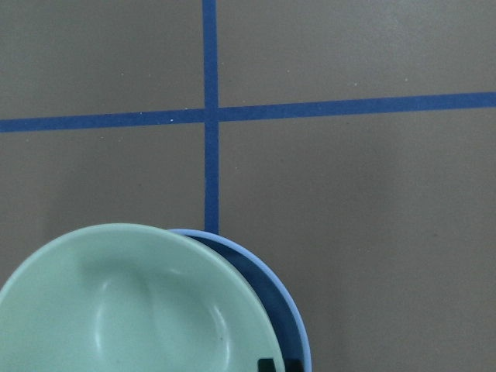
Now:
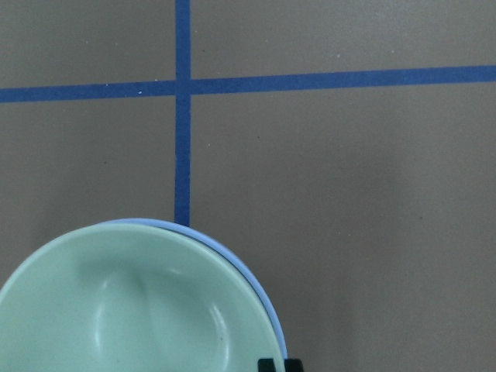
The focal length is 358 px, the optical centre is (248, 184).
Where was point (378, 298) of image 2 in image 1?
[397, 311]
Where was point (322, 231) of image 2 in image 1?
[343, 248]
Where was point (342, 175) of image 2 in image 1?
[361, 195]
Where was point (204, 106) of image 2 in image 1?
[231, 132]
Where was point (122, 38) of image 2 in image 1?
[153, 69]
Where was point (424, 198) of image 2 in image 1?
[438, 217]
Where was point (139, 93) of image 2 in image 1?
[171, 120]
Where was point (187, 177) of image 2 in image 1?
[216, 198]
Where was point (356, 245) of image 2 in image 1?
[376, 260]
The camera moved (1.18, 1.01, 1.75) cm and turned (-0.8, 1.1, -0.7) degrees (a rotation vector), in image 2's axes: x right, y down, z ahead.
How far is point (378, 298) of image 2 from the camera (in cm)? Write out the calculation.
Same point in image 1: (397, 311)
Lens distortion: small
Without the rotation = (397, 311) rotated by (0.8, -1.1, 0.7) degrees = (387, 306)
Parallax in x = 387 - 378 = 9 px, too small to triangulate
Depth ≈ 21.0 cm
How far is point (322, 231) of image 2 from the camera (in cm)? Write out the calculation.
Same point in image 1: (343, 248)
Lens distortion: small
Without the rotation = (343, 248) rotated by (0.8, -1.1, 0.7) degrees = (335, 244)
Parallax in x = 335 - 322 = 13 px
Pixels from centre = 335 - 248 = 87 px
Depth = (focal length * move right - pixels from centre * move ahead) / parallax = (358 * 1.18 - 87 * 1.75) / 13 = (422.44 - 152.25) / 13 = 270.19 / 13 = 20.8 cm
